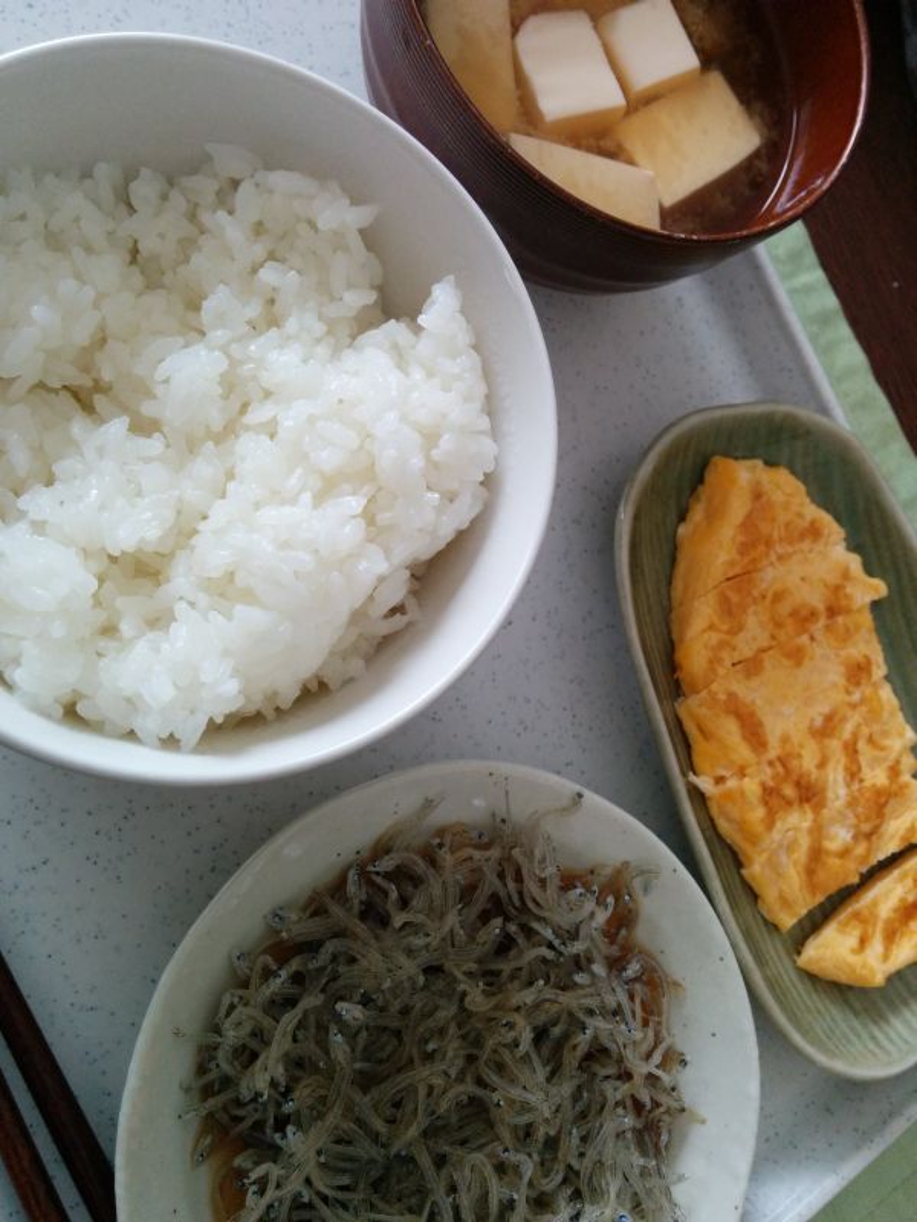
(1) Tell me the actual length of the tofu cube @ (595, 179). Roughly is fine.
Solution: 3 cm.
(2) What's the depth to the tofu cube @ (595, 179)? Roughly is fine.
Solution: 34 cm.
